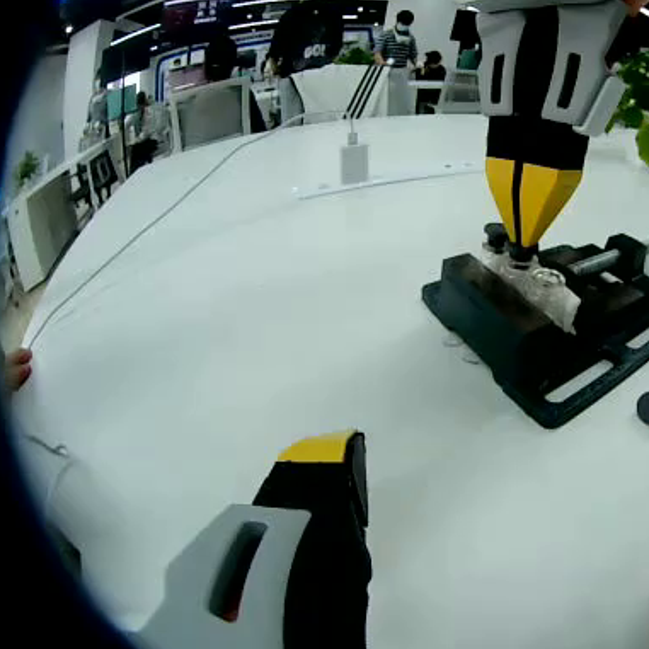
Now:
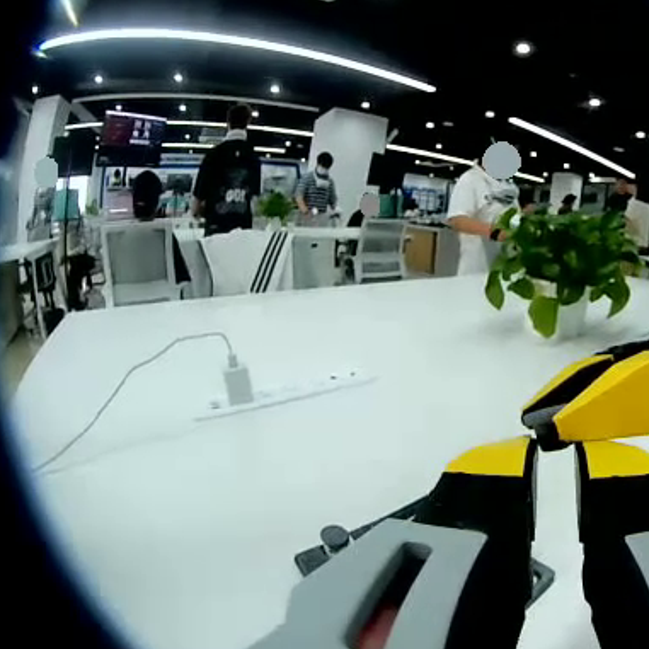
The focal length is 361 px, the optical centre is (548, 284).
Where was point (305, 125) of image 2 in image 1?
out of view
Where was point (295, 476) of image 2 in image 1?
[419, 230]
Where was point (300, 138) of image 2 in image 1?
[374, 3]
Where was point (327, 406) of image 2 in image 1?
[445, 187]
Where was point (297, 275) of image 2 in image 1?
[391, 107]
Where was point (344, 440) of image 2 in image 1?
[468, 208]
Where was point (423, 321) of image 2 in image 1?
hidden
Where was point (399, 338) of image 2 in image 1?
hidden
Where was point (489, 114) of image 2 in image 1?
out of view
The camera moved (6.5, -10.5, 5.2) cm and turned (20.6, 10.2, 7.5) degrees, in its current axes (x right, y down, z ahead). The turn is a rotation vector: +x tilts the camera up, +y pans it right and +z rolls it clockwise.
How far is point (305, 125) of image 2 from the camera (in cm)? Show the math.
In image 1: out of view, so can't triangulate
Depth ≈ 429.9 cm
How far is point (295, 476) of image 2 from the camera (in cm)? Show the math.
In image 1: (419, 230)
Lens distortion: too large to triangulate
Depth ≈ 25.4 cm
